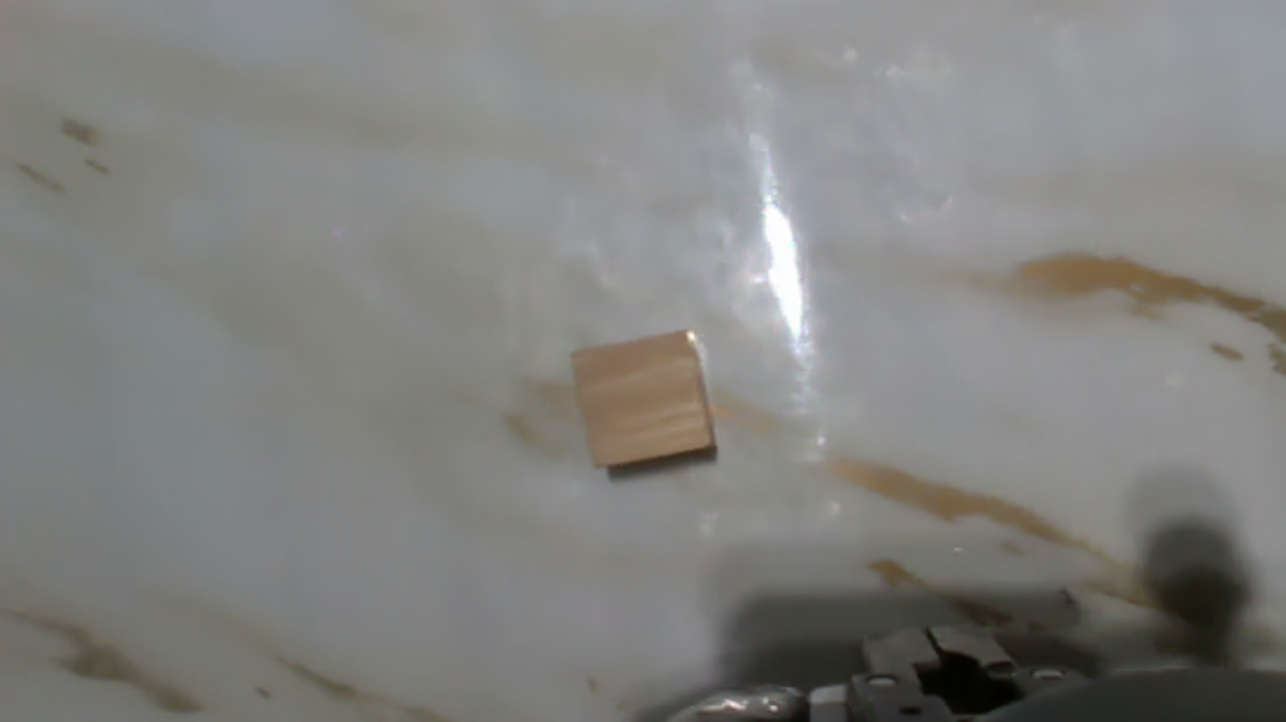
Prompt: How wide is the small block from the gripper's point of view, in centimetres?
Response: 3.0 cm

